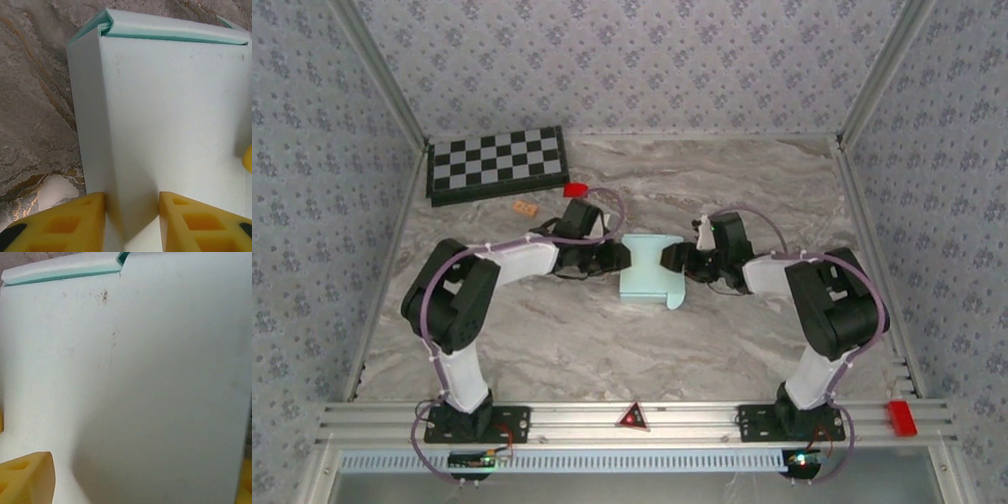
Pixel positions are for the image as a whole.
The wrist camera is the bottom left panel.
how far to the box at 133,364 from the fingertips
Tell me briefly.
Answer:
My estimate: 1.5in.
